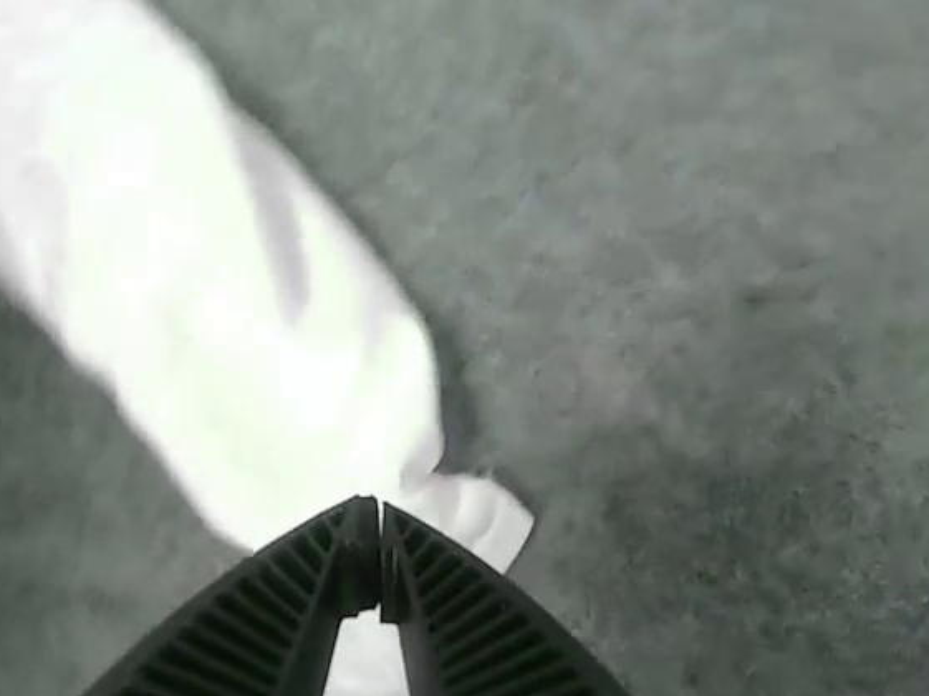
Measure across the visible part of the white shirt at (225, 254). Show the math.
Physical size: about 9.8 cm
Endpoints: (96, 378), (307, 177)
Size in pixels = sqrt((307 - 96)^2 + (378 - 177)^2) = 291 px
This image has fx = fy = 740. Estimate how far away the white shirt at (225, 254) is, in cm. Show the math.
Distance = focal length * physical size / size in pixels = 740 * 9.8 / 291 = 24.9 cm
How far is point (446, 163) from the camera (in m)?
0.279
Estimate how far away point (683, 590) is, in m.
0.245
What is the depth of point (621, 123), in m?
0.287
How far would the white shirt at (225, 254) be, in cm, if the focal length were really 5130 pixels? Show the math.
Distance = focal length * physical size / size in pixels = 5130 * 9.8 / 291 = 172.8 cm
